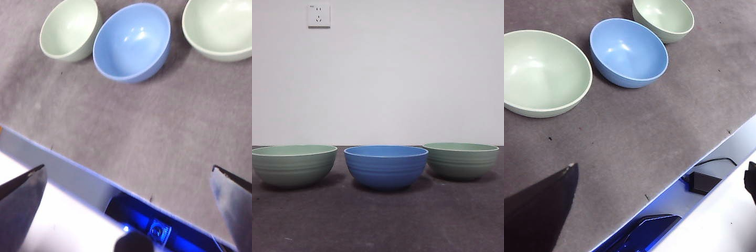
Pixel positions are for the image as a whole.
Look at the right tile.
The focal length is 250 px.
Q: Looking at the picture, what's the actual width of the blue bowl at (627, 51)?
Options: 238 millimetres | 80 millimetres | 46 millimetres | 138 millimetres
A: 138 millimetres
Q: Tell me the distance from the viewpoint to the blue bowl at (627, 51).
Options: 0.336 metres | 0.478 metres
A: 0.478 metres
